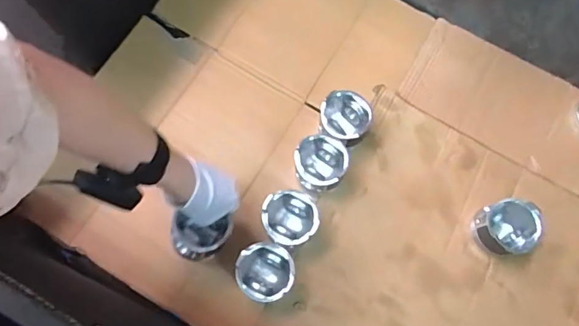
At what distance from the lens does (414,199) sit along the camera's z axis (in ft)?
2.522

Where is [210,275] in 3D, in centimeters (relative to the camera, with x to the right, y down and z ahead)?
(-12.7, 18.0, 73.6)

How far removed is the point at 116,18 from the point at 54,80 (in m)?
0.551

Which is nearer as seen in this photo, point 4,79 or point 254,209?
point 4,79

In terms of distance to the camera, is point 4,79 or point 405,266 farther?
point 405,266

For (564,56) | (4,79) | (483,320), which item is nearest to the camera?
(4,79)

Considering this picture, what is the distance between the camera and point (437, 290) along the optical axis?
725 millimetres

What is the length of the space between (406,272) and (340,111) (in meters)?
0.284

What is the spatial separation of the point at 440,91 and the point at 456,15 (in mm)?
149

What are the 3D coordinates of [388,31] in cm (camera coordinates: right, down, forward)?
(18.6, -24.7, 86.0)

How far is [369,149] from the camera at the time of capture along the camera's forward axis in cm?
77.9

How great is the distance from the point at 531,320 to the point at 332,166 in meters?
0.391

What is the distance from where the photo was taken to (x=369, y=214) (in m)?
0.753

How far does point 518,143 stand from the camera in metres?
0.796

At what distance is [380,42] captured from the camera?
85.8 cm

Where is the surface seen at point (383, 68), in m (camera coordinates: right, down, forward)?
(0.172, -0.173, 0.837)

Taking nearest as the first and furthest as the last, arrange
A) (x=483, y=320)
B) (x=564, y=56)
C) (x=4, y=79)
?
(x=4, y=79), (x=483, y=320), (x=564, y=56)

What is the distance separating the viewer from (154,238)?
0.746m

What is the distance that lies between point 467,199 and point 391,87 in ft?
0.772

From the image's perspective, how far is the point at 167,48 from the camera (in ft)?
2.702

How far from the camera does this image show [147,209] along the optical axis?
0.756 m

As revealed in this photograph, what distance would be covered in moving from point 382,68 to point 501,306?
0.448m

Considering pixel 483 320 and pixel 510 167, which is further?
pixel 510 167
